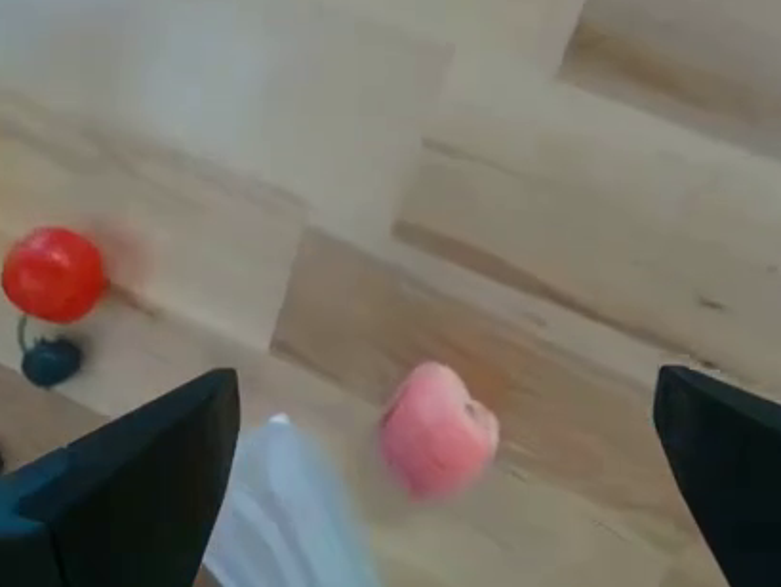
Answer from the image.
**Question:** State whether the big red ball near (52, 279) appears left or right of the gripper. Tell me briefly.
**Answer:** Looks like left.

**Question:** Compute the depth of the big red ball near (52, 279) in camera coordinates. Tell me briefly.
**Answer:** Estimated at 15.8 cm.

